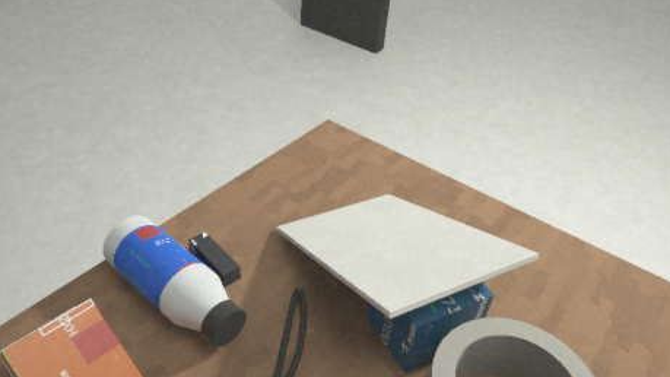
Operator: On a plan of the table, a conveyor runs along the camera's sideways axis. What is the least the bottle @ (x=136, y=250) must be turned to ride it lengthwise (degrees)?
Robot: 41
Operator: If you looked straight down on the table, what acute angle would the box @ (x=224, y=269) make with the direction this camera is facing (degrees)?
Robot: 46
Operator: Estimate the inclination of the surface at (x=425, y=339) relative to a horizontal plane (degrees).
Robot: 90
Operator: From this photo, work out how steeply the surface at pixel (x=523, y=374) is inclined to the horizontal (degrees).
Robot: 90
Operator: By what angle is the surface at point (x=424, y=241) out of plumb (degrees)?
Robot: 65
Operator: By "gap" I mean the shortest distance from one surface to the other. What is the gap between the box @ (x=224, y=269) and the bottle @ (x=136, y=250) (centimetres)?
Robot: 1
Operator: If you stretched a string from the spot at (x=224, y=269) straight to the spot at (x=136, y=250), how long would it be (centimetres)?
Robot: 7
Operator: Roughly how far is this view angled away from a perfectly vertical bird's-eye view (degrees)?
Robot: 51
